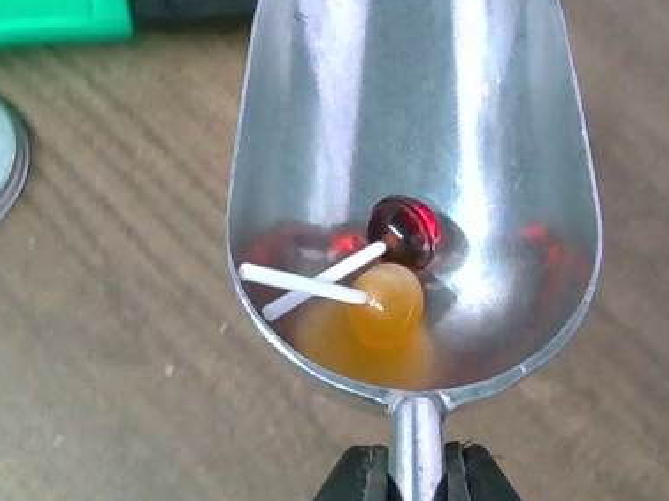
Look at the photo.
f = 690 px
Measured in 3D, the distance from the point at (526,484) to the point at (400,379) is 216 millimetres.
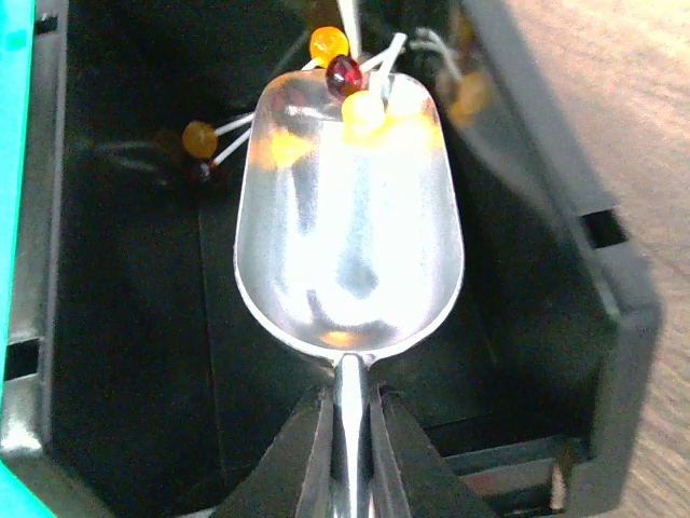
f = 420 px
Measured in 3D, the distance from the point at (625,433) to the point at (620,190) is 108 millimetres.
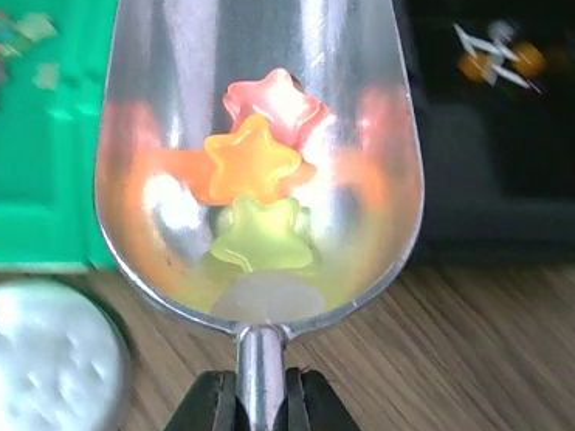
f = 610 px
Measured in 3D, the distance from the point at (214,127) to the point at (495,394) is 199 millimetres.
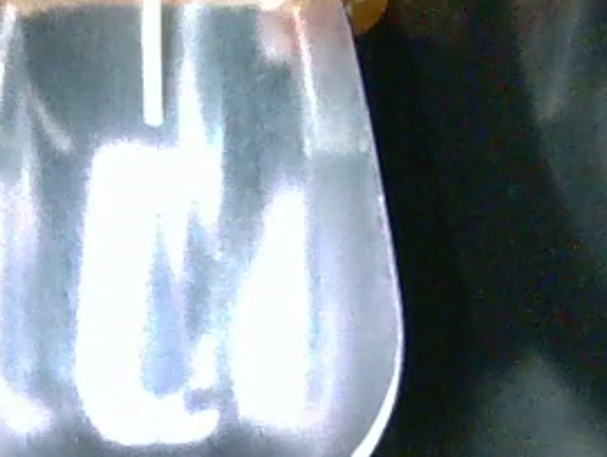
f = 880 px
Measured in 3D, the distance from the point at (204,204) to the point at (57,404) is 35 millimetres.
